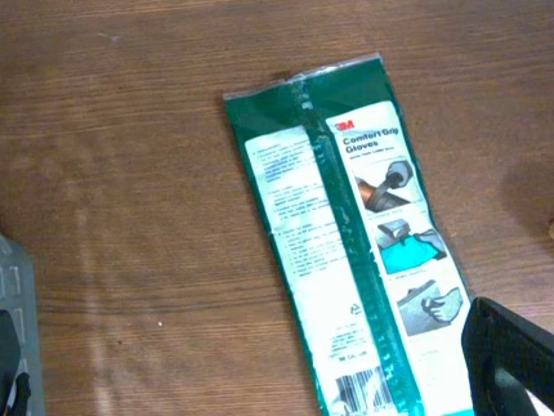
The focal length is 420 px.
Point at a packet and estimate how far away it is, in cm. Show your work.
Pixel: (376, 291)
Edges: (282, 275), (435, 227)
Size in pixels = sqrt((435 - 282)^2 + (275 - 227)^2) = 160 px
True size ≈ 12.6 cm
Depth = focal length * true size / size in pixels = 420 * 12.6 / 160 = 33.1 cm
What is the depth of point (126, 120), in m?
0.374
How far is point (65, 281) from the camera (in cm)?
35.7
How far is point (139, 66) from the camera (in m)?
0.381
